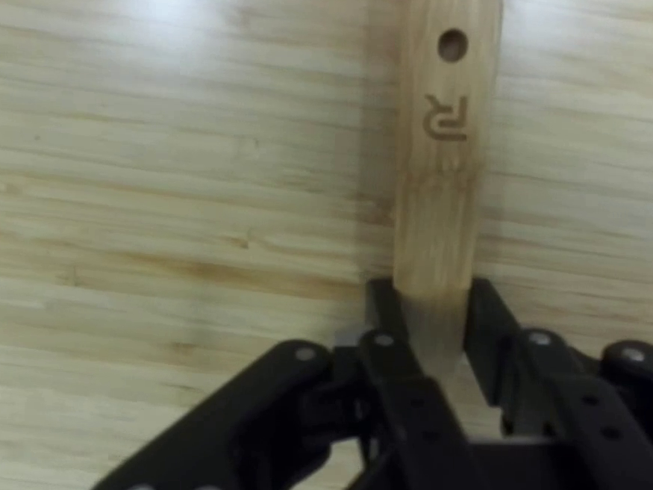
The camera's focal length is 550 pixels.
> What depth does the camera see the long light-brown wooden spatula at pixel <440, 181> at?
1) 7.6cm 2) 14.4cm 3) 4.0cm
2
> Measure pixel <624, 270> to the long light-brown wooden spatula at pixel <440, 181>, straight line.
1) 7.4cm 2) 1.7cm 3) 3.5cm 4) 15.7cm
1
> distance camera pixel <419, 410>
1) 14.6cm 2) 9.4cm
2
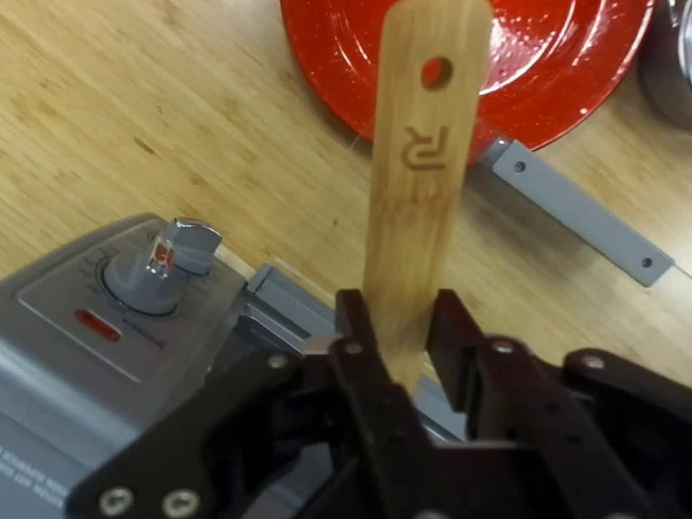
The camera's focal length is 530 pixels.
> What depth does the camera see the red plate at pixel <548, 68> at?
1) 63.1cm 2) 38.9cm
2
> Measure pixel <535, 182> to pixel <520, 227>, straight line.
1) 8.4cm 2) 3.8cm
1
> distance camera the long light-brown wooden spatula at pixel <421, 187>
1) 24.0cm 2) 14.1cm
2
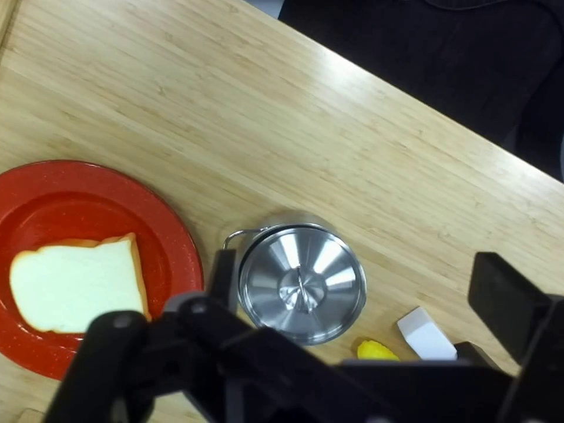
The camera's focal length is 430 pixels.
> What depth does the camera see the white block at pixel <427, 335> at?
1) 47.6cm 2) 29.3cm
1
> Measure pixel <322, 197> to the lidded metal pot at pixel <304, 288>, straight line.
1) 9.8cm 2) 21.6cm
1
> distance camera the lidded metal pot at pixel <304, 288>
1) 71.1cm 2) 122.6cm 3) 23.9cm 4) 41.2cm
4
